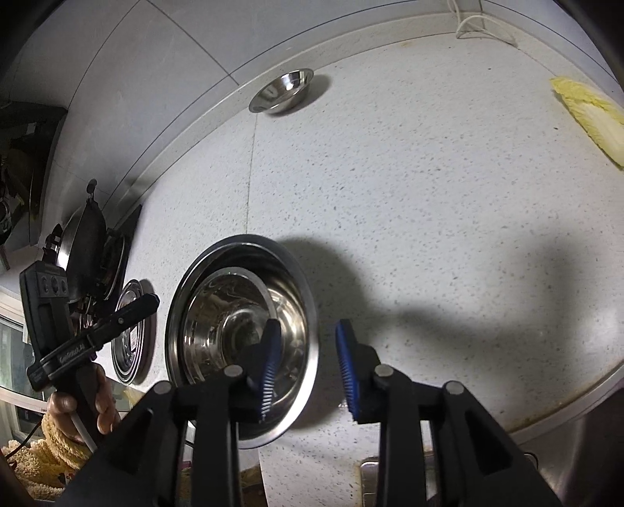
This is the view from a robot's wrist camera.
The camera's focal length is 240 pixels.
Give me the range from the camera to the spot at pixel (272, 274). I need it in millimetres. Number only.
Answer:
198
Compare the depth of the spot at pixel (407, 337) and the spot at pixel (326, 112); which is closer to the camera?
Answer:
spot at pixel (407, 337)
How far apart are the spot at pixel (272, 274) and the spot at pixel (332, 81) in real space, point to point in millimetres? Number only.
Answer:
357
